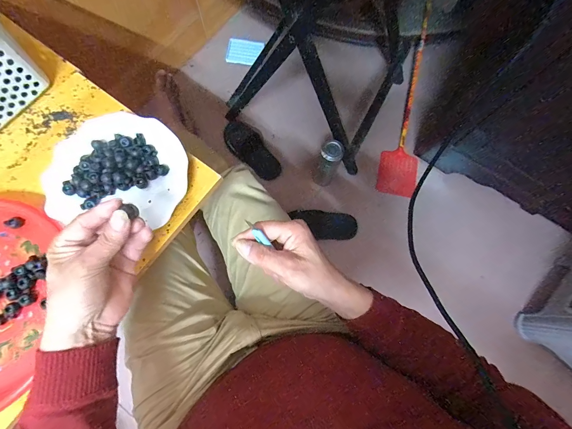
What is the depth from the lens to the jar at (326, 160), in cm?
84.4
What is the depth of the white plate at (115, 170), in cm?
38.9
